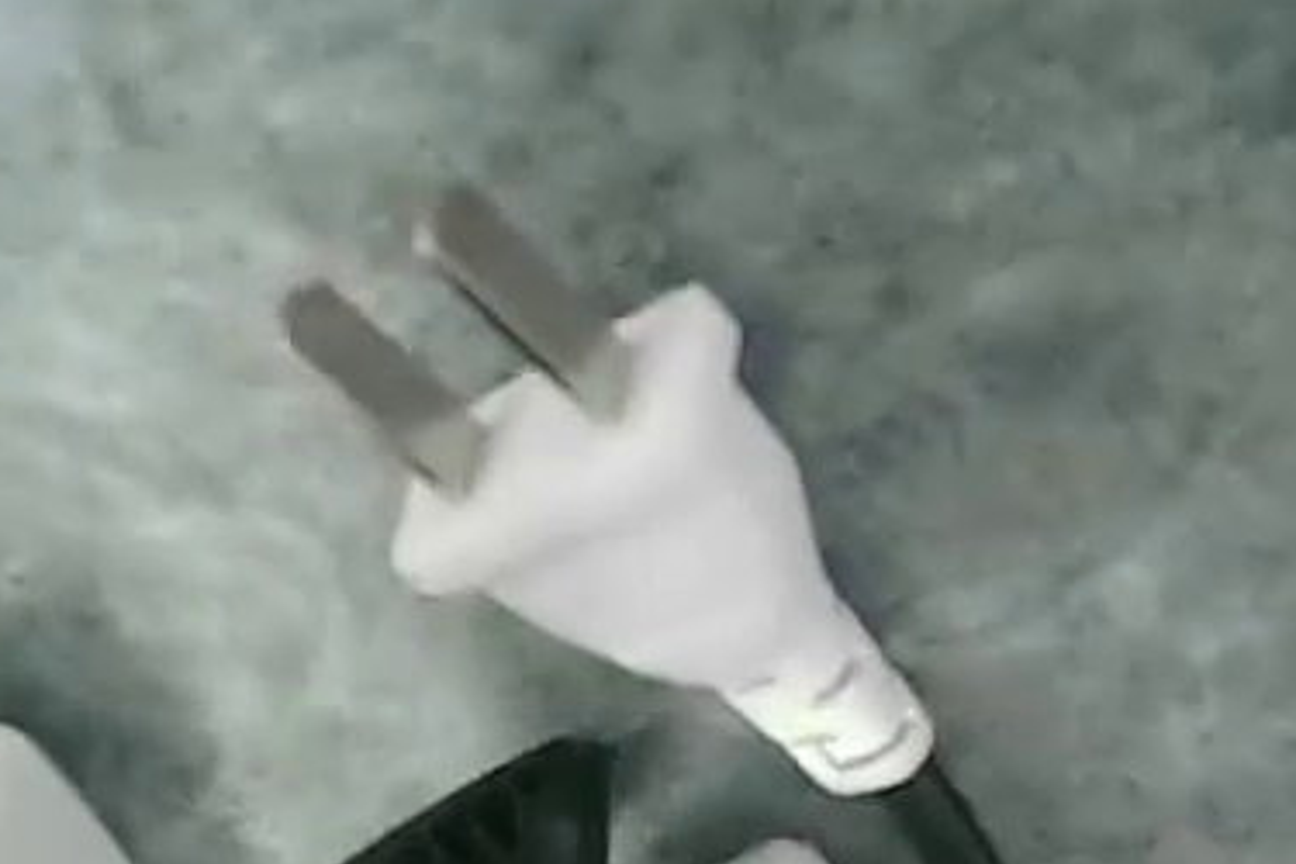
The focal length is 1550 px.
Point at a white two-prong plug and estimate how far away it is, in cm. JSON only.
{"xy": [613, 495], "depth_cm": 9.1}
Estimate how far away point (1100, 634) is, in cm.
11.5
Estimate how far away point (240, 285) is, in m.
0.102
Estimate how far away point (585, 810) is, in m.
0.113
